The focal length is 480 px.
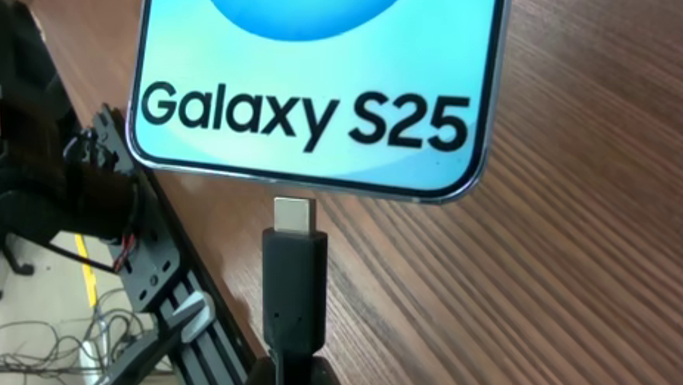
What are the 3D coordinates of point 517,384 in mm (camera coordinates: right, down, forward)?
(89, 98, 250)

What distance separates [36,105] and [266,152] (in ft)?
1.131

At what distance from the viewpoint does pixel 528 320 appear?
25.5 centimetres

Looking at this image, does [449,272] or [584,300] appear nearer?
[584,300]

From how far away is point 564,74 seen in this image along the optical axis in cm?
27.7

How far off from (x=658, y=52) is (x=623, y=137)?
46mm

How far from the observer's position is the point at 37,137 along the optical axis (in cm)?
32.4

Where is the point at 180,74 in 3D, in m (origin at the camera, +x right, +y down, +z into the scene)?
(-0.031, -0.023, 0.090)

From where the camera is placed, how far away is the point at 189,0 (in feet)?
0.299

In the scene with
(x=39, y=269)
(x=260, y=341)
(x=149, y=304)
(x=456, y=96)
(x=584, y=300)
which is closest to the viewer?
(x=456, y=96)

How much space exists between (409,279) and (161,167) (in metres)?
0.223

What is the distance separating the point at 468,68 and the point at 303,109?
0.090ft

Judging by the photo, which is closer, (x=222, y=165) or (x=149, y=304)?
(x=222, y=165)

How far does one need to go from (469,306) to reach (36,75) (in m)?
1.593

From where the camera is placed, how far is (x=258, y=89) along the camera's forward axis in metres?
0.086

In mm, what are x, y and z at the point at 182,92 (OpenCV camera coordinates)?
(-31, -19, 90)

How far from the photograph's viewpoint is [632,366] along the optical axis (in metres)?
0.229

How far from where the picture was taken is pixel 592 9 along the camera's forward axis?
27.8 cm

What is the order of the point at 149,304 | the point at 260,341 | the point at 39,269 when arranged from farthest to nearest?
the point at 39,269
the point at 149,304
the point at 260,341

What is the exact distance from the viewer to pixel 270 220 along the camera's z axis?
35.8 centimetres

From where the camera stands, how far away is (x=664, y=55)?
254 mm

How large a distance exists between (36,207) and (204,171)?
301 millimetres

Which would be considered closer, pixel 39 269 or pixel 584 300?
pixel 584 300
